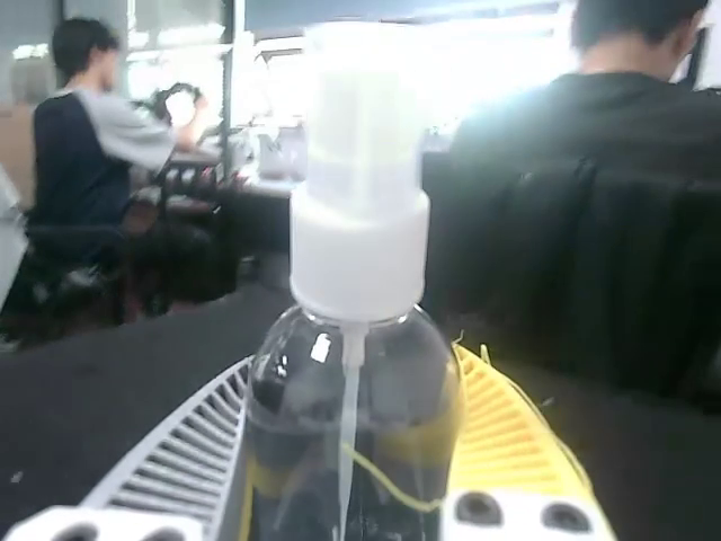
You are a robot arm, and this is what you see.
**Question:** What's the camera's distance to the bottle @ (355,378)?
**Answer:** 9.2 cm

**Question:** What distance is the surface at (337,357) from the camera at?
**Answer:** 9.3 cm

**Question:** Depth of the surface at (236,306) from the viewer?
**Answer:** 58.9 cm

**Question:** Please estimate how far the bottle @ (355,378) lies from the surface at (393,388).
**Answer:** 0.7 cm

